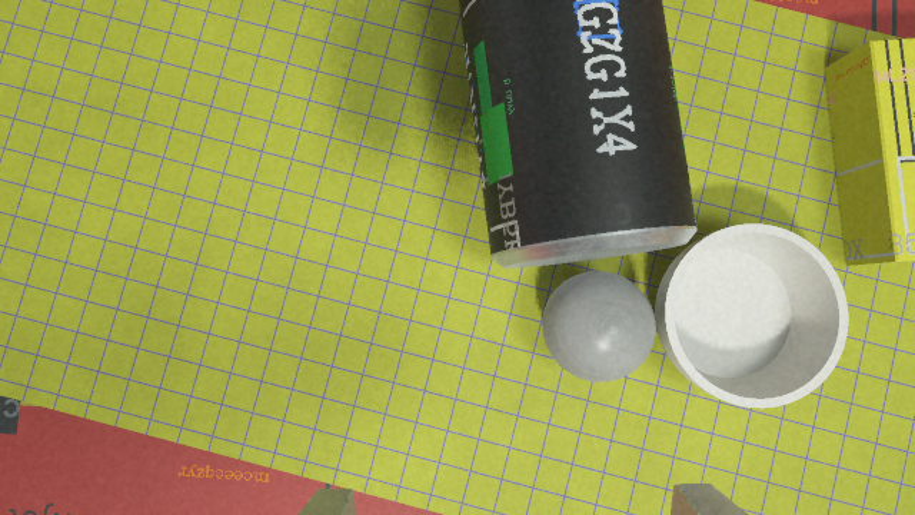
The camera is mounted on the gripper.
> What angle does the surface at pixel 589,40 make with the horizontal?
about 1 degree
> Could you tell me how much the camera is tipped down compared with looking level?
about 86 degrees
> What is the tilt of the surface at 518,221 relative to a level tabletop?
about 50 degrees
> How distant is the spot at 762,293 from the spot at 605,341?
about 0.09 m
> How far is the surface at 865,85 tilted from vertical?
about 0 degrees
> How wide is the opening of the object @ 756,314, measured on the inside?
about 0.06 m
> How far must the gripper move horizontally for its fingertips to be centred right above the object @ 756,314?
about 0.11 m
